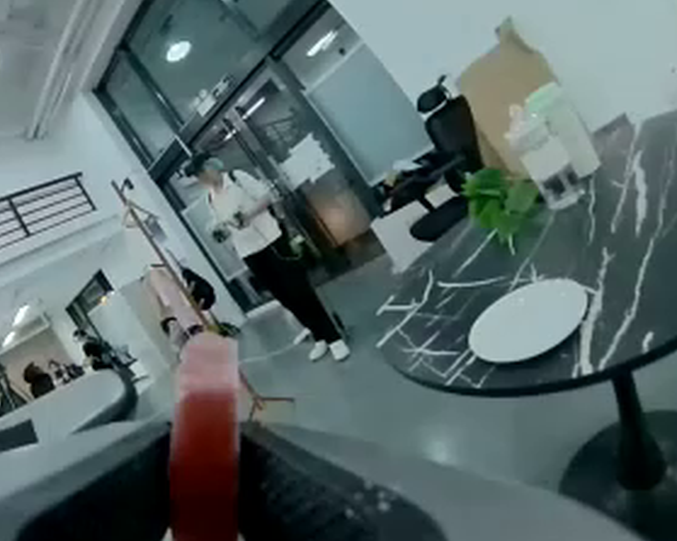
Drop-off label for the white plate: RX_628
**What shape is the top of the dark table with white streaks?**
Round

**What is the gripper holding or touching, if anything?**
It seems to be holding a red object with a paler pink top between its dark jaws.

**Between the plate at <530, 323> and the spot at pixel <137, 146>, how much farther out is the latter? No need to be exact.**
4.0 metres.

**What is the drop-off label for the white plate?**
RX_628

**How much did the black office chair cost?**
The photo can't tell us what the chair cost.

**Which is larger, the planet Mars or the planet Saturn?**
Saturn

